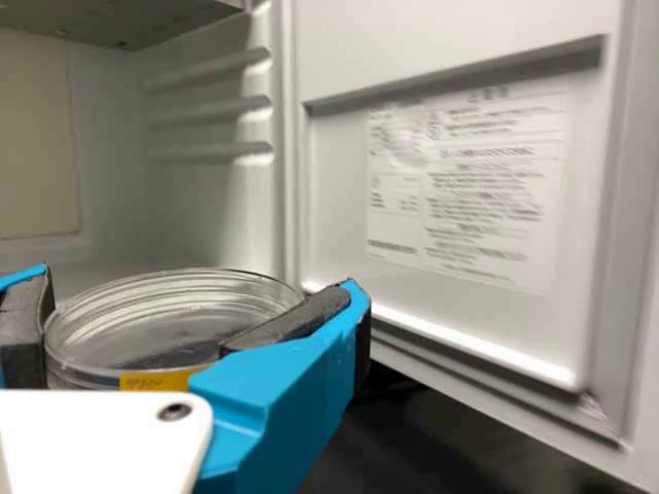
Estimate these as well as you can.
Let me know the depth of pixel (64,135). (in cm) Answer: 57.9
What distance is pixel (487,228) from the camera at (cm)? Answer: 27.6
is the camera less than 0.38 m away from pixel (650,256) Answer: Yes.
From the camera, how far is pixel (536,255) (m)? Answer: 0.252
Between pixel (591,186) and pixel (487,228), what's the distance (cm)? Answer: 6.3
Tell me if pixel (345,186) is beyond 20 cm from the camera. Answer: Yes.
